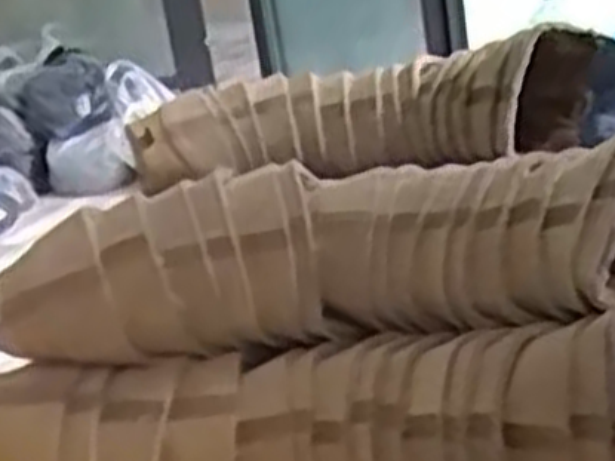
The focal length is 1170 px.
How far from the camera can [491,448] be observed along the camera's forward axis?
0.93 m

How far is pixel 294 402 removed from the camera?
1036 millimetres

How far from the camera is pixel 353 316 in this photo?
1.11 meters

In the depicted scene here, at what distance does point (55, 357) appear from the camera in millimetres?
1056

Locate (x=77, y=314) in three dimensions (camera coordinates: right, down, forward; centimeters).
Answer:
(-20.2, 7.5, 105.2)

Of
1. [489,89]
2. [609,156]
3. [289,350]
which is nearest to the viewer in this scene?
[609,156]

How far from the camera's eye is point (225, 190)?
1113mm

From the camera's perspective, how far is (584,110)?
58.35 inches

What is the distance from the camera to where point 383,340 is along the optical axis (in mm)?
1071

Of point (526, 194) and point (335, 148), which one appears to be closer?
point (526, 194)

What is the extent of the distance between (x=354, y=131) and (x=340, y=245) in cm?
53.0

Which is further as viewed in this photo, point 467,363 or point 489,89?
point 489,89

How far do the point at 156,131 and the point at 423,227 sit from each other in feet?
2.12

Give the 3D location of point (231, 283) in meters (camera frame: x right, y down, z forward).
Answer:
(-0.069, 0.049, 1.079)

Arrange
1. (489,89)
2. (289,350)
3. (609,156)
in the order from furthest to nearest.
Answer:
1. (489,89)
2. (289,350)
3. (609,156)

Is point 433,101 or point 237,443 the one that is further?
point 433,101

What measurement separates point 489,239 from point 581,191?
9.6 centimetres

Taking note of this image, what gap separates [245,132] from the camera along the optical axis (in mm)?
1651

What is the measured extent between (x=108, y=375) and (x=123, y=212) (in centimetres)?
15.2

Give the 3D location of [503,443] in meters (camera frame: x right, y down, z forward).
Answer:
(0.157, 0.172, 0.923)

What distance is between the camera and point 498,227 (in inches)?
39.47

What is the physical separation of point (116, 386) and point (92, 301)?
0.257ft

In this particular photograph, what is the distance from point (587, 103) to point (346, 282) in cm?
53.7
